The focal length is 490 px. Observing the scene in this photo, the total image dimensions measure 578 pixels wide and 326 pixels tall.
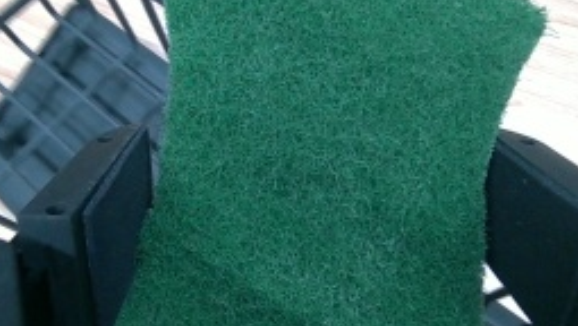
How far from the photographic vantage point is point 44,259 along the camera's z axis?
0.068m

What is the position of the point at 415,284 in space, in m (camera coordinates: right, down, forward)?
(0.021, 0.020, 0.083)

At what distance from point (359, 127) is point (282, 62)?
0.65 inches

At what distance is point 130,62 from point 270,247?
15.8cm

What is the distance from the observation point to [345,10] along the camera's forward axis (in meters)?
0.077

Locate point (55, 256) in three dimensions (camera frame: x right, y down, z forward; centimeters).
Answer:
(-3.2, 1.3, 6.7)

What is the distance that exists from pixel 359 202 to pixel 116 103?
15.8 centimetres

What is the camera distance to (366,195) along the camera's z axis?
0.270ft

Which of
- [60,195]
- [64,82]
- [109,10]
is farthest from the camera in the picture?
[109,10]

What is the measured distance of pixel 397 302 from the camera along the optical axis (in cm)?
8.3

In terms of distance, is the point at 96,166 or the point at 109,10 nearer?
the point at 96,166

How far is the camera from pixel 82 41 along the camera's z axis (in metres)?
0.214

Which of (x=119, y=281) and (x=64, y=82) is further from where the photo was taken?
(x=64, y=82)

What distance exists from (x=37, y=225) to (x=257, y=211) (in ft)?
0.114

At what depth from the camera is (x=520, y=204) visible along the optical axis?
3.21 inches

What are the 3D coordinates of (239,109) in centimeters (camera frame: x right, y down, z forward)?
(-0.9, -0.9, 8.4)

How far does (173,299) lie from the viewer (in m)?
0.089

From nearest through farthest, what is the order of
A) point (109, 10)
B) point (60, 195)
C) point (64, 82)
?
point (60, 195), point (64, 82), point (109, 10)

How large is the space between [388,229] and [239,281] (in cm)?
2.7

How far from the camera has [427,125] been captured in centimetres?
8.1

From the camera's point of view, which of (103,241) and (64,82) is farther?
(64,82)

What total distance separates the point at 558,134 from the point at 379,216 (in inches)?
7.14

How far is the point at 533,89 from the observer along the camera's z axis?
236mm
